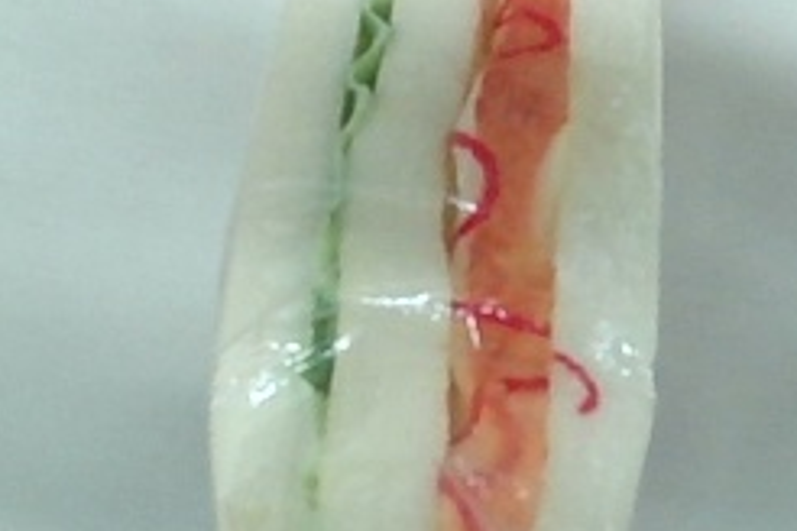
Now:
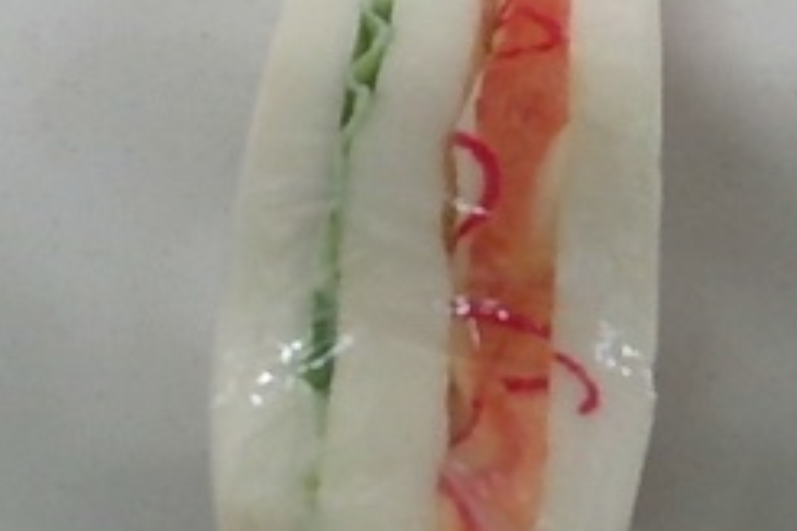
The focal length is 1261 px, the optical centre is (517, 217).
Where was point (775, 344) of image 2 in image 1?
out of view
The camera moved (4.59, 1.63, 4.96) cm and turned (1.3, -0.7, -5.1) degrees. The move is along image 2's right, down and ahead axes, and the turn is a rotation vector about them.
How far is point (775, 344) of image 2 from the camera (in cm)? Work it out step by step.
Same point in image 1: out of view, so can't triangulate
Depth: about 22.3 cm
